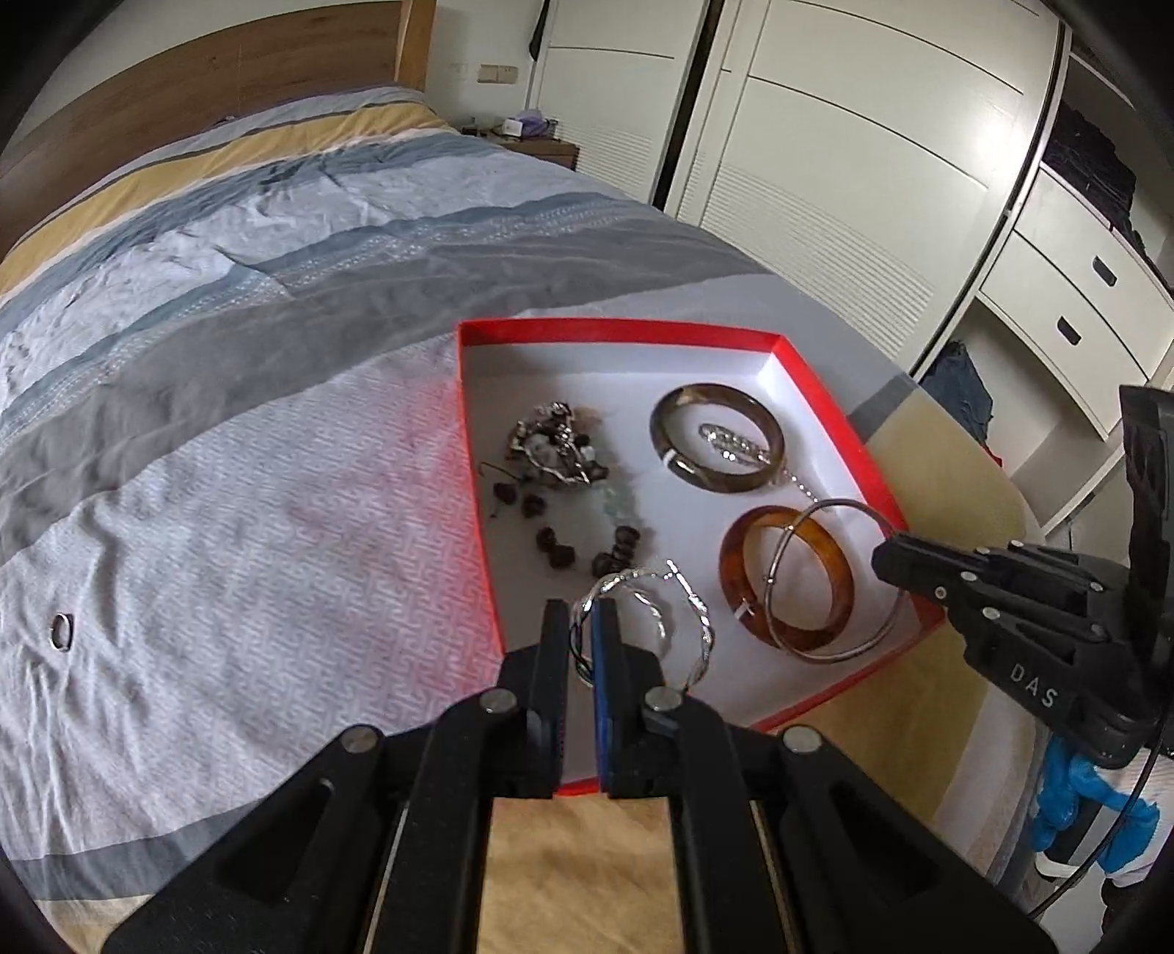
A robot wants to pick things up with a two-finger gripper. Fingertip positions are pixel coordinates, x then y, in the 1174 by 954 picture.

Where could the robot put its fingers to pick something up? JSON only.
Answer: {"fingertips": [[652, 397], [784, 483]]}

